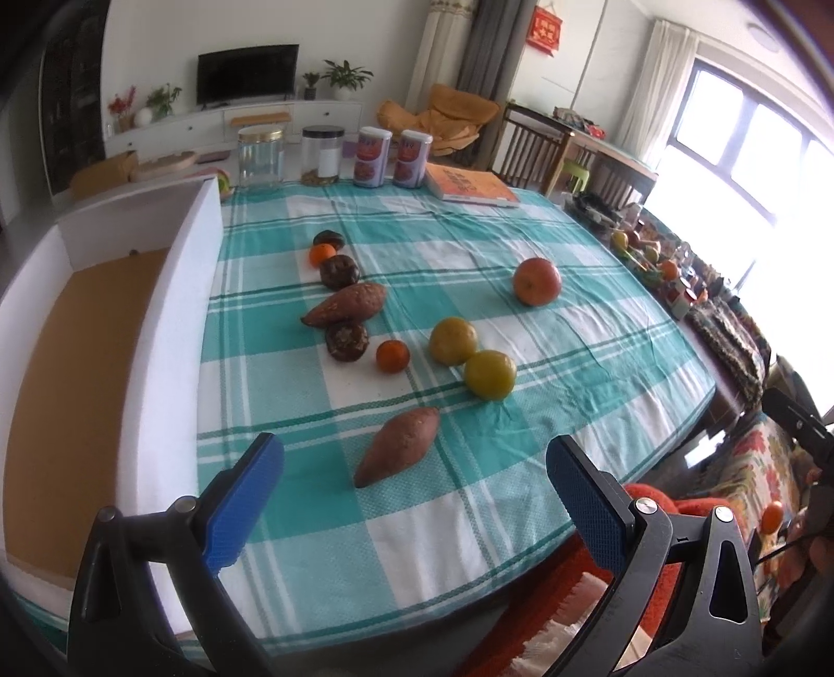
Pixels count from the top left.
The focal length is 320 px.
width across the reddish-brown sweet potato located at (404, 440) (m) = 0.037
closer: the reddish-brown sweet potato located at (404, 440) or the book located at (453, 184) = reddish-brown sweet potato
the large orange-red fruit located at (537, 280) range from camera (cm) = 40.0
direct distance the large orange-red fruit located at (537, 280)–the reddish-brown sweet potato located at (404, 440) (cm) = 28.6
